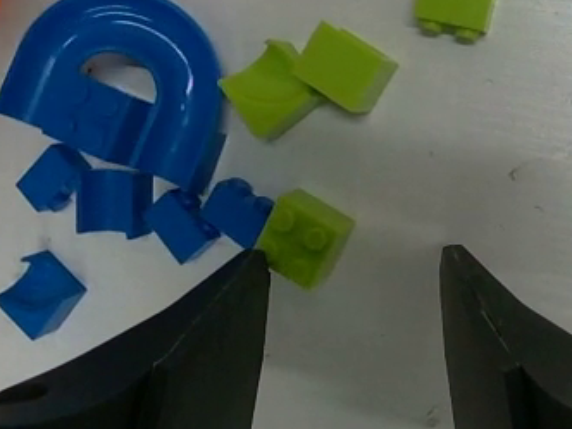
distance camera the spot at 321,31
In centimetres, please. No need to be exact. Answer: The spot at 321,31 sits about 14 centimetres away.
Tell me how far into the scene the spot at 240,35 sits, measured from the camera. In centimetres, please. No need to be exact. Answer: Roughly 16 centimetres.
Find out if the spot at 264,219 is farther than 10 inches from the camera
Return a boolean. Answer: False
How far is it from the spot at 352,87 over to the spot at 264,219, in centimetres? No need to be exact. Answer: Approximately 4 centimetres.
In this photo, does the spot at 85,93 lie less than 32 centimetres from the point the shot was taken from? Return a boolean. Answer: True
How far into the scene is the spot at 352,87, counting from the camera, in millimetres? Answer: 138 millimetres from the camera.
